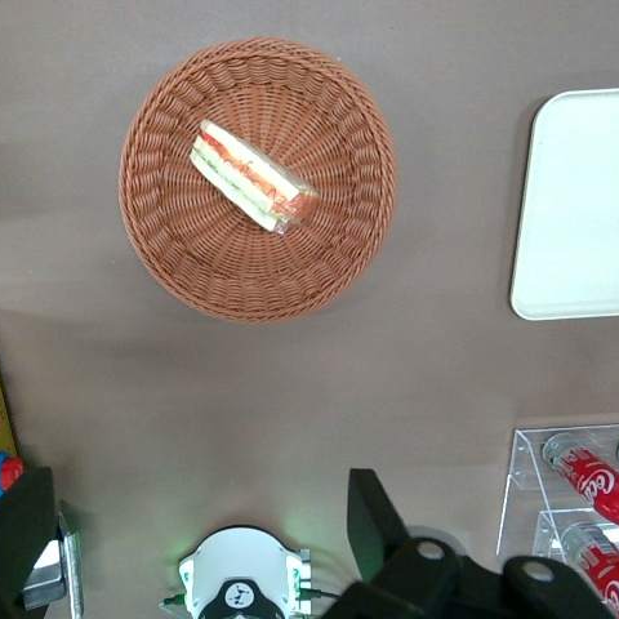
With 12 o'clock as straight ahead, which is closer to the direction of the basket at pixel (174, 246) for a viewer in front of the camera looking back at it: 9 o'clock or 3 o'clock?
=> 3 o'clock.
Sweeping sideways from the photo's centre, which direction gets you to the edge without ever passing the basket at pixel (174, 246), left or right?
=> Right.
